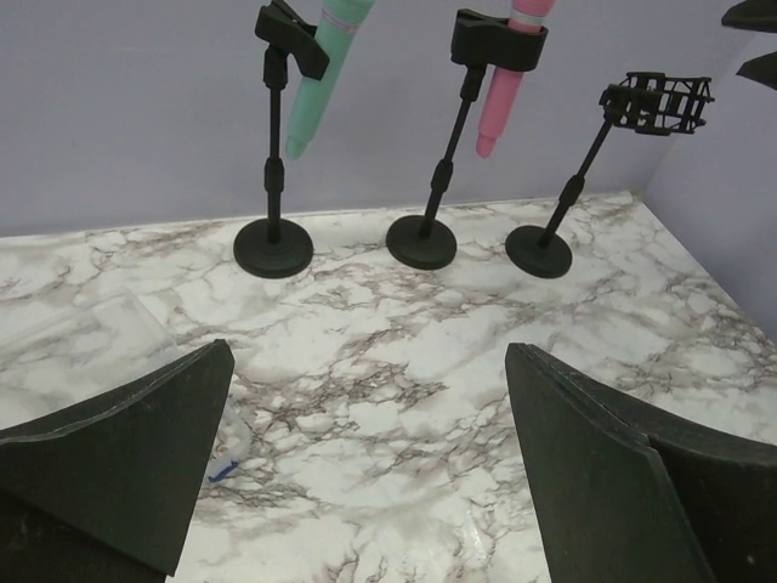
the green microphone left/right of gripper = left
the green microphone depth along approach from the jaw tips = 37.2 cm
